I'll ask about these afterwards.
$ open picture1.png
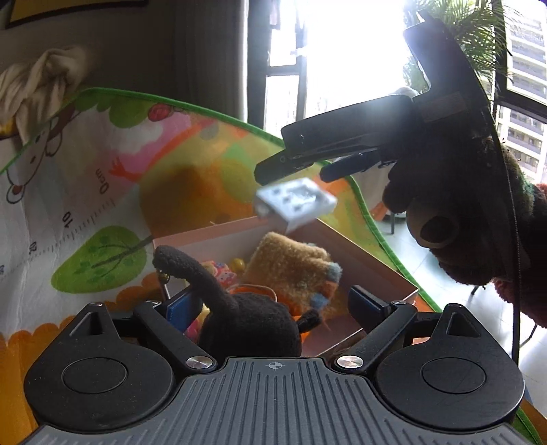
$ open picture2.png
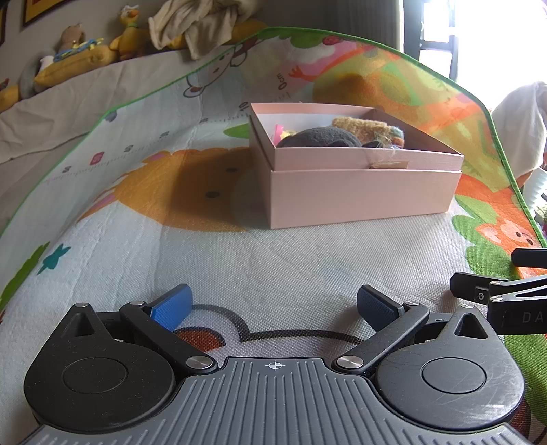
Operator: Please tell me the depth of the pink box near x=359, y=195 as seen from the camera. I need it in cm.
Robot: 20.4 cm
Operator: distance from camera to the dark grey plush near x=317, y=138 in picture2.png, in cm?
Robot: 20.2 cm
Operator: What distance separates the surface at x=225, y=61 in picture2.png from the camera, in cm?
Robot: 54.8 cm
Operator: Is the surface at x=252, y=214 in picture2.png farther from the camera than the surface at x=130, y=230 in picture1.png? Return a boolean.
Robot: false
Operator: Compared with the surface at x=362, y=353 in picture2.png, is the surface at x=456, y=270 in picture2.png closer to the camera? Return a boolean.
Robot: false
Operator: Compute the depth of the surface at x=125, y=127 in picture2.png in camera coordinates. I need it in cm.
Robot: 57.7 cm
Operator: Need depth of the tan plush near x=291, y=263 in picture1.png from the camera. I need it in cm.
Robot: 24.4 cm
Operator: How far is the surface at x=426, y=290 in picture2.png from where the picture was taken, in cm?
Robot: 15.9 cm
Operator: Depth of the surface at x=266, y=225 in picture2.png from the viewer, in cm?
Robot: 21.8 cm
